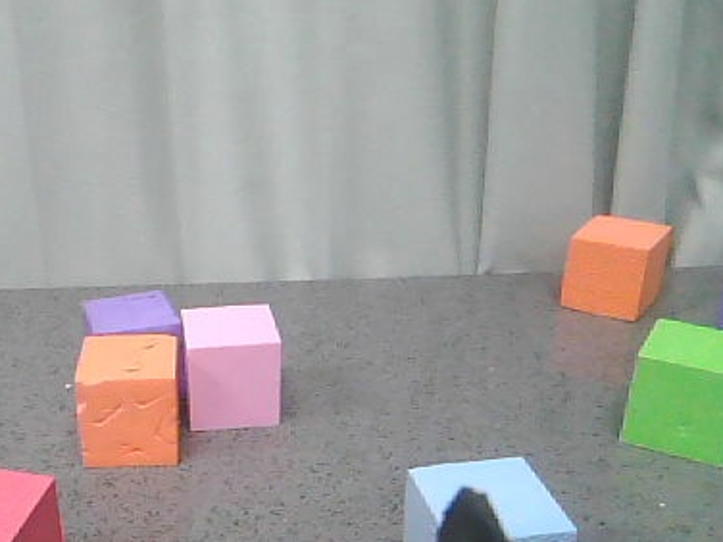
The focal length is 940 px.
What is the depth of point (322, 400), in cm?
64.9
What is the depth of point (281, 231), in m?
0.82
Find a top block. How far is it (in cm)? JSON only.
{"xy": [618, 256], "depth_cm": 72.2}
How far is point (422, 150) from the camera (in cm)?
78.1
